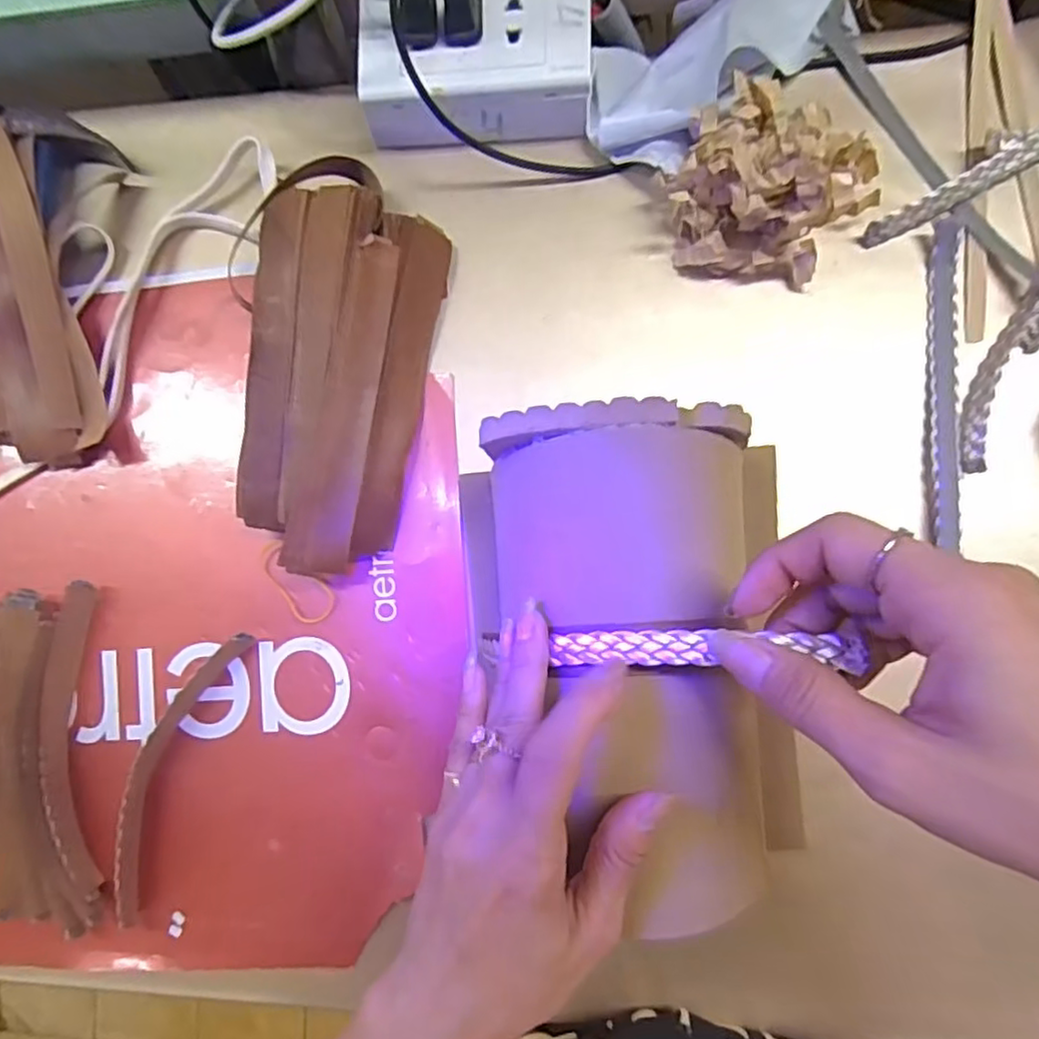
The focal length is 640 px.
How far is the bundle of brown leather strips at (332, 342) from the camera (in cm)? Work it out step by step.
Edge pixels: (356, 160), (327, 575)
Actual span ≈ 22.7 cm
Span in pixels = √((356 − 327)² + (575 − 160)²) = 416 px
Depth = focal length × actual span ÷ span in pixels = 640 × 22.7 ÷ 416 = 34.9 cm
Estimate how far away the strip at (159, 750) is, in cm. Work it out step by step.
Edge pixels: (241, 633), (117, 923)
Actual span ≈ 18.1 cm
Span in pixels = √((241 − 117)² + (923 − 633)²) = 315 px
Depth = focal length × actual span ÷ span in pixels = 640 × 18.1 ÷ 315 = 36.8 cm
